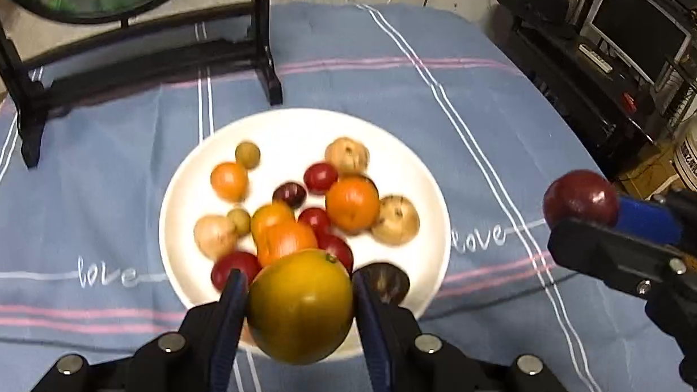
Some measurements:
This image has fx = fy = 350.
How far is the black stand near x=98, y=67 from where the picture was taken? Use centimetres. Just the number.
37.9

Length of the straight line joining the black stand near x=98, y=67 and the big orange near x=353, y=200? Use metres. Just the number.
0.361

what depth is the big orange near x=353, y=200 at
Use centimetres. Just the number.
27.4

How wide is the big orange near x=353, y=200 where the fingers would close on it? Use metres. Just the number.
0.044

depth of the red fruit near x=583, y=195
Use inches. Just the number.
3.4

